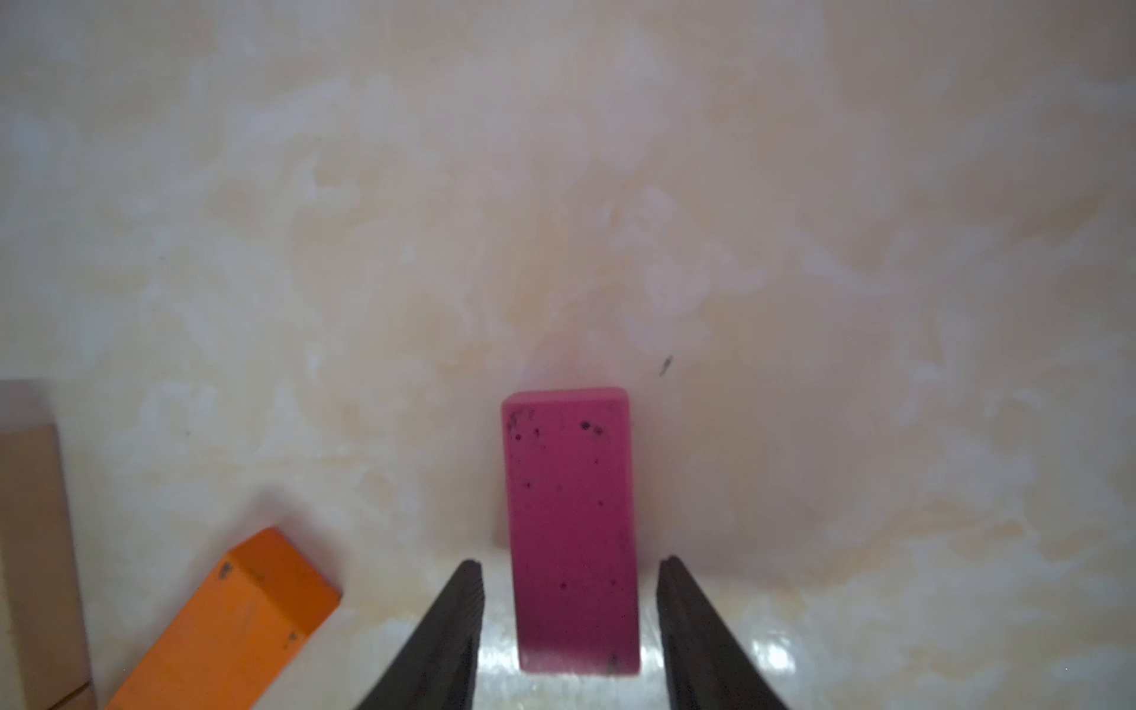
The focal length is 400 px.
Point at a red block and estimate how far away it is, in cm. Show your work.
Pixel: (565, 430)
Opposite edges: (564, 390), (577, 672)
Size in pixels = √((577 - 564)² + (672 - 390)²) = 282 px
Actual size ≈ 6.2 cm
Distance = focal length × actual size / size in pixels = 400 × 6.2 / 282 = 8.8 cm
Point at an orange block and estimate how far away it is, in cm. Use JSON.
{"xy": [238, 632], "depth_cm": 10.1}
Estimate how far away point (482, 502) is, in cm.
10.7
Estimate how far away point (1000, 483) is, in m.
0.094
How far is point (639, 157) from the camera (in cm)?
9.7
